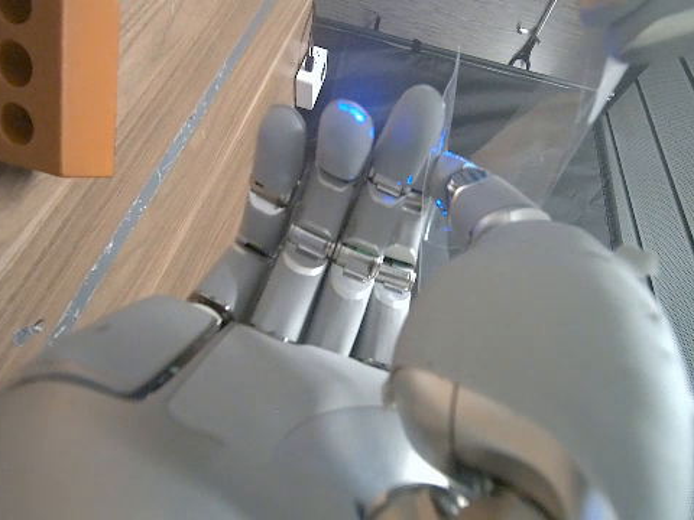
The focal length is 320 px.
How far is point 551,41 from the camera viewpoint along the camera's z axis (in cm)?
184.7

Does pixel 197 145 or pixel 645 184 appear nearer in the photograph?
pixel 197 145

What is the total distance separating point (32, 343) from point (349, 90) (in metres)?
0.862

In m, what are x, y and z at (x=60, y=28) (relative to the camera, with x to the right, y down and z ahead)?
(-0.148, -0.111, 0.174)

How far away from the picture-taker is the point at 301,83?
2.641 ft

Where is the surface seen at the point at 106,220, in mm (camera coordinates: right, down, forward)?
(-221, -33, 302)

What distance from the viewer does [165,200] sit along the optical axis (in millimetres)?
386

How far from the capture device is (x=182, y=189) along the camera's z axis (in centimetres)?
41.6

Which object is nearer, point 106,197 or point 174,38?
point 106,197

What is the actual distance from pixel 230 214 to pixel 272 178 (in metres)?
0.521

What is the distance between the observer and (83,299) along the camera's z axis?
294mm

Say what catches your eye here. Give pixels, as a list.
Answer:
- clear screen protector (522,130)

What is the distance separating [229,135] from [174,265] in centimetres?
20.7

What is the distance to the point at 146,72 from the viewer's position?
12.33 inches

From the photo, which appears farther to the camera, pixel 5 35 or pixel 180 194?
pixel 180 194

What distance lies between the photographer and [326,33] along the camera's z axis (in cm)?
98.4

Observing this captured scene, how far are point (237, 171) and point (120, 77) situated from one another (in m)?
0.291

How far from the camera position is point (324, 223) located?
0.105m
